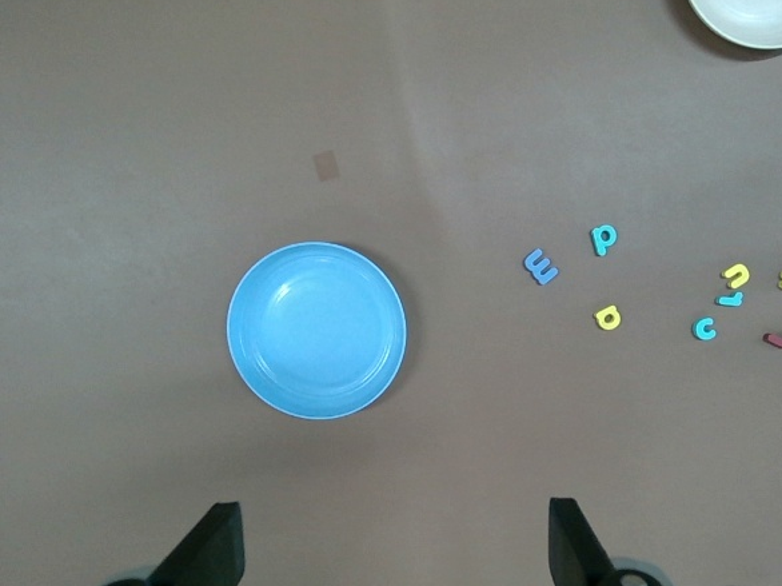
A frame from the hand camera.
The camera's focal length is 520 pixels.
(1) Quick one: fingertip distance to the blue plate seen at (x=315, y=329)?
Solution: Distance is 44.3 centimetres.
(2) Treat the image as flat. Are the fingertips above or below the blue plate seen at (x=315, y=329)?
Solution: The fingertips appear below the blue plate seen at (x=315, y=329) in the image.
